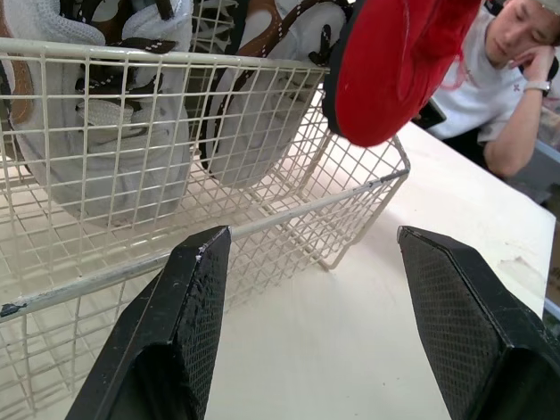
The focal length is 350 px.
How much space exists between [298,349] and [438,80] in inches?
7.02

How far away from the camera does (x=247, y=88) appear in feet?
0.607

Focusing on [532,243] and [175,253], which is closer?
[175,253]

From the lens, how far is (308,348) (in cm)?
23.2

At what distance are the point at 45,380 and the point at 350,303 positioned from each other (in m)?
0.200

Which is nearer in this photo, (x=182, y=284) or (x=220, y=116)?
(x=182, y=284)

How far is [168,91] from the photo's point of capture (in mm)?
147

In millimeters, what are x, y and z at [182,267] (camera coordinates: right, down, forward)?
(-20, 12, 72)

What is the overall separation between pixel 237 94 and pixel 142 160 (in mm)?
60

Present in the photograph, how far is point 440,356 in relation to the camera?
0.077 meters

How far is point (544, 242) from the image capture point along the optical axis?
0.513 m

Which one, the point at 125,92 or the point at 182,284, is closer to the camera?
the point at 182,284

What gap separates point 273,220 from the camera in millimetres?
158

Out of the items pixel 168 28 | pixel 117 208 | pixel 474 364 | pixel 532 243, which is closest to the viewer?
pixel 474 364

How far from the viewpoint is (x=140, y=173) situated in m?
0.166

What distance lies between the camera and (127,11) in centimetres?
12.9

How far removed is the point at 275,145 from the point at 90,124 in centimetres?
11.5

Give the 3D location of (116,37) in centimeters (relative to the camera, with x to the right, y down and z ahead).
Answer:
(-6.1, -6.4, 13.0)

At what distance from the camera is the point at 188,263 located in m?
0.073

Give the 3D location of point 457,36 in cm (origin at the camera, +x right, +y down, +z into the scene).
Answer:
(8.2, -8.0, 15.9)

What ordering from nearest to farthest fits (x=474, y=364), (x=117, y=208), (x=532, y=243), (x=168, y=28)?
(x=474, y=364) < (x=168, y=28) < (x=117, y=208) < (x=532, y=243)

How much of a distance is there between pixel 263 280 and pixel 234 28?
166 millimetres
